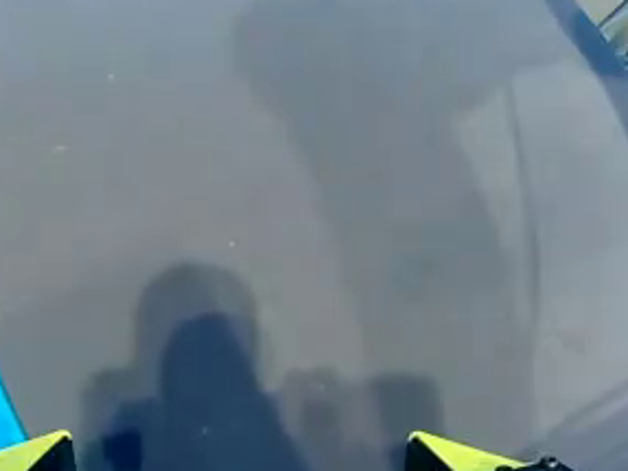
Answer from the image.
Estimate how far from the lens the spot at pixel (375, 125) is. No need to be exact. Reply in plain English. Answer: Depth: 31 centimetres.
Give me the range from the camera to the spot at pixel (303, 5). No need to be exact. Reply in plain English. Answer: The depth is 33 centimetres.
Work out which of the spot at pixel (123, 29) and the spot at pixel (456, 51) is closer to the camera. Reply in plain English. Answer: The spot at pixel (123, 29) is closest.
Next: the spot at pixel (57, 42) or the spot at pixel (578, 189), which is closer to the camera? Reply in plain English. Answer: The spot at pixel (57, 42) is in front.
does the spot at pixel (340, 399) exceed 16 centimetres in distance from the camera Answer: Yes.
